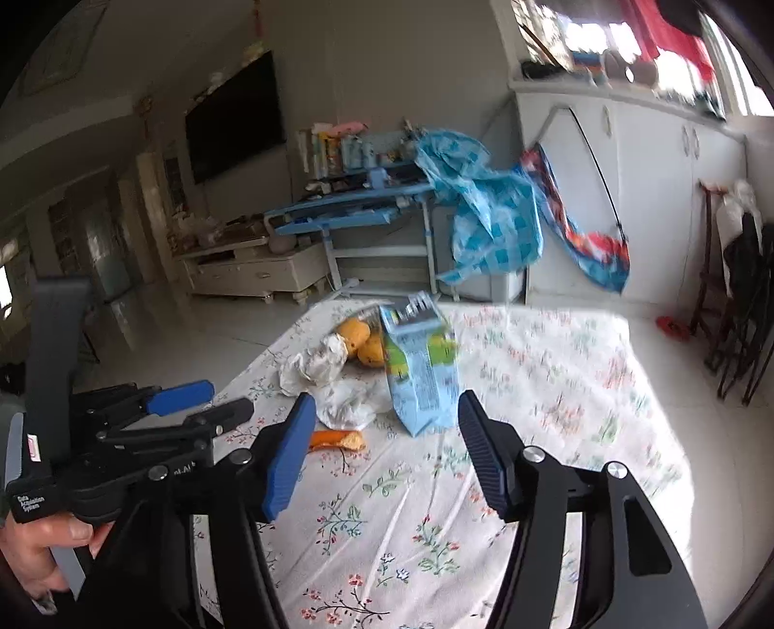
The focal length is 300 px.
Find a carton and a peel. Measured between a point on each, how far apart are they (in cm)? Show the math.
Carton: pixel (421, 368), depth ~ 24.3 cm
Peel: pixel (336, 439), depth ~ 26.4 cm
Difference across the image ~ 10.4 cm
Depth difference = 26.4 - 24.3 = 2.1 cm
Total distance = sqrt(difference across the image**2 + depth difference**2) = sqrt(10.4**2 + 2.1**2) = 10.6 cm
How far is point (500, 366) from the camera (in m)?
0.331
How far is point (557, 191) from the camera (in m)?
0.905
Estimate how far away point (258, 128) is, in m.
1.523
